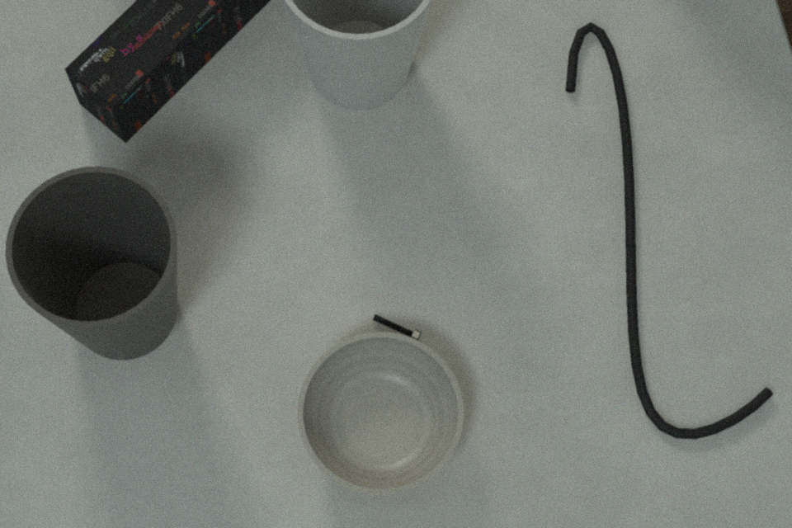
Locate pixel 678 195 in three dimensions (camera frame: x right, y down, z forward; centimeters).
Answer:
(15.7, -3.8, 84.4)

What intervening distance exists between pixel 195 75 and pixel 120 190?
13.9 centimetres

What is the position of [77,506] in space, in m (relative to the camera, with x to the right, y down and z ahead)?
(-0.164, 0.125, 0.783)

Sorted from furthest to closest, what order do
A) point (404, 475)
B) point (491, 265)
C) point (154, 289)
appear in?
1. point (491, 265)
2. point (404, 475)
3. point (154, 289)

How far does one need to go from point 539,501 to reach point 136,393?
0.219 m

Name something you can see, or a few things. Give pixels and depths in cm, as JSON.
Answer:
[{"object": "cup", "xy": [97, 260], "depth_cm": 81.0}]

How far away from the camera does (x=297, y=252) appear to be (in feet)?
2.720

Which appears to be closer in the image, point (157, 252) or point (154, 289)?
point (154, 289)

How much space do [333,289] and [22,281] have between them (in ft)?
0.579

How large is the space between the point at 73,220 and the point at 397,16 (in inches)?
8.55

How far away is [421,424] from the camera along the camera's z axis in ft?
2.611

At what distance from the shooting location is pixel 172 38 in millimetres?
817

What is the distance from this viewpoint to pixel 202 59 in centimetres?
85.5

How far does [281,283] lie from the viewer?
2.701 ft

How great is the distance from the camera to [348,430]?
794 mm

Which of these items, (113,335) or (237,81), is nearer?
(113,335)

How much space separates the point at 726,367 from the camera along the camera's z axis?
0.813 m

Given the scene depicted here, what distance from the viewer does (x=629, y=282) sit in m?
0.822
